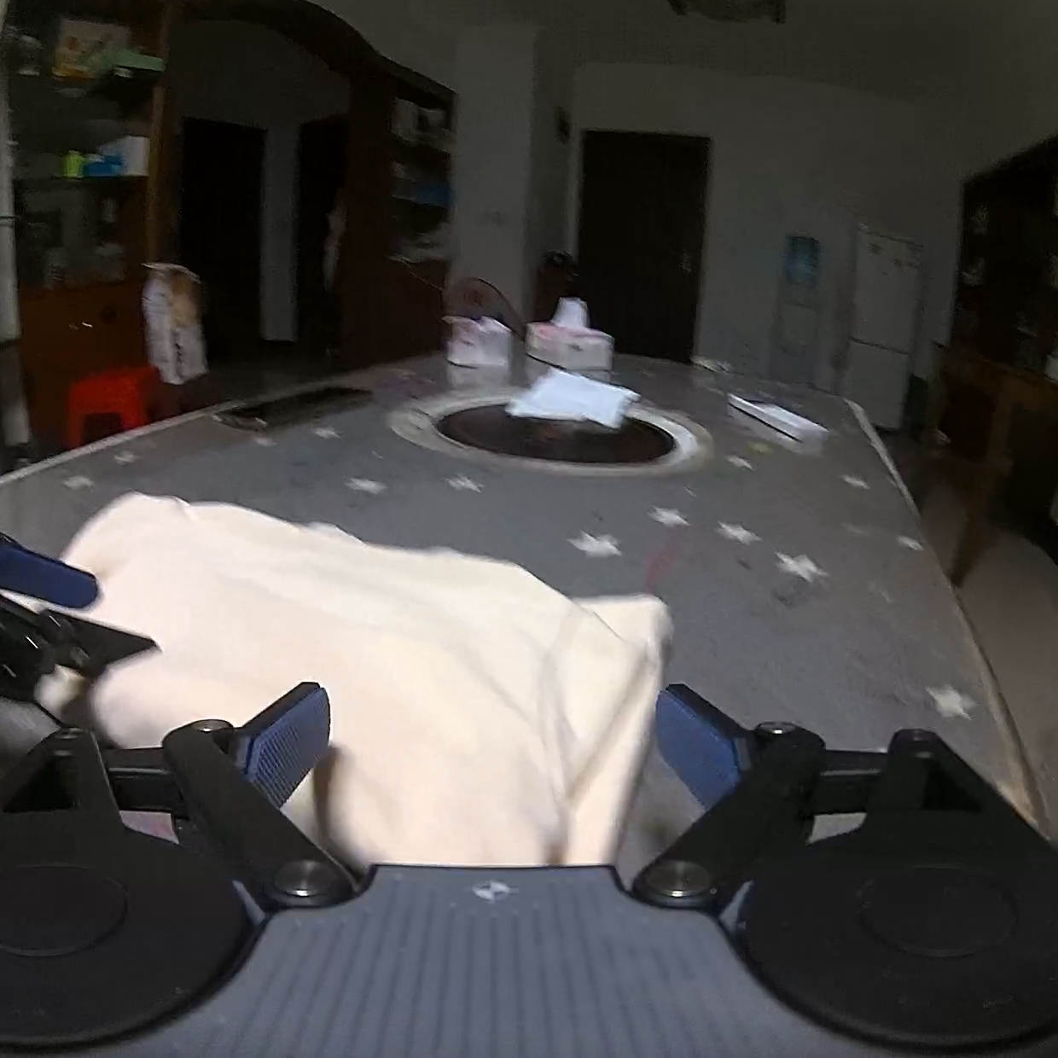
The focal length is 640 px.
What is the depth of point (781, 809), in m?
0.07
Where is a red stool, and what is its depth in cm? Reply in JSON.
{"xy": [124, 393], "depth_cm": 175.7}
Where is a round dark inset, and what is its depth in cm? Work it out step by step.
Position in the image: (484, 427)
Endpoints: (436, 423), (675, 449)
Apparent span = √((675 - 436)² + (449 - 423)²) = 240 px
Real span ≈ 22.7 cm
Distance from the camera = focal length · real span / apparent span = 640 · 22.7 / 240 = 60.5 cm
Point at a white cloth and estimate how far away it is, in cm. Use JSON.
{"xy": [489, 701], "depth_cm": 19.0}
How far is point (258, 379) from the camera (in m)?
4.02
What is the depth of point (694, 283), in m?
4.45
